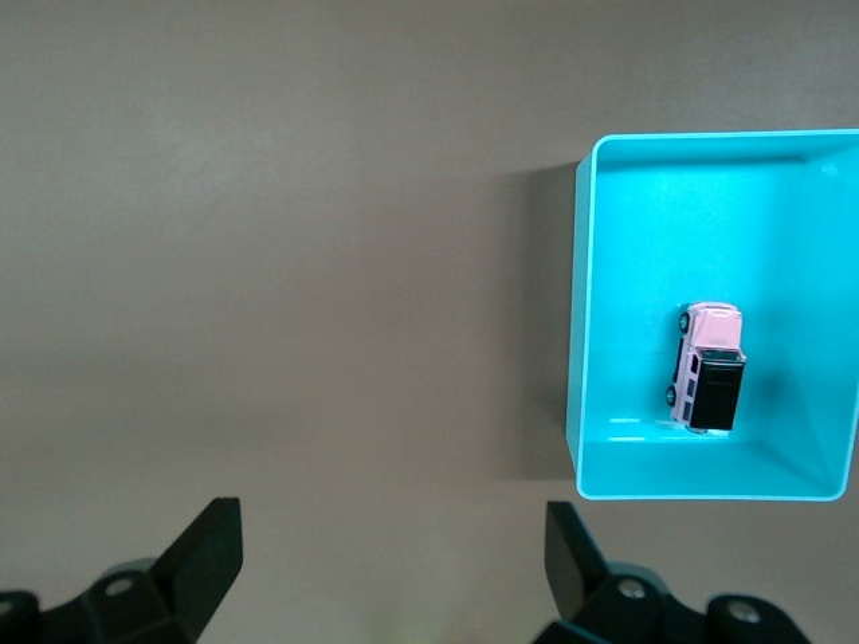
Quick sanity check: is the pink jeep toy seen at (702, 396) closer than 0.2m to the end effector tips?
(A) Yes
(B) No
B
